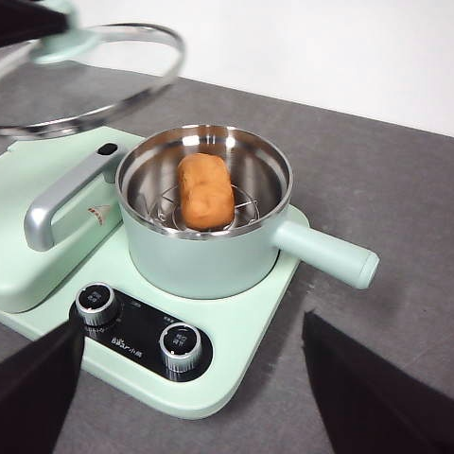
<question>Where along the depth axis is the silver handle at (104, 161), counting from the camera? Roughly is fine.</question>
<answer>The camera is 420 mm from the silver handle.</answer>
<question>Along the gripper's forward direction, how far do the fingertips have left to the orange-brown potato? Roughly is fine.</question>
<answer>Something like 255 mm.</answer>
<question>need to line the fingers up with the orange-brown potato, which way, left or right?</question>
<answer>Going by the photo, right.</answer>
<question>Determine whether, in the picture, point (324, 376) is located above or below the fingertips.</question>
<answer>In the picture, point (324, 376) is below the fingertips.</answer>
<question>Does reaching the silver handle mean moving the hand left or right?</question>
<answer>It's left for the silver handle.</answer>
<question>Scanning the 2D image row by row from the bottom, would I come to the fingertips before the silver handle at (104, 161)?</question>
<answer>Yes.</answer>
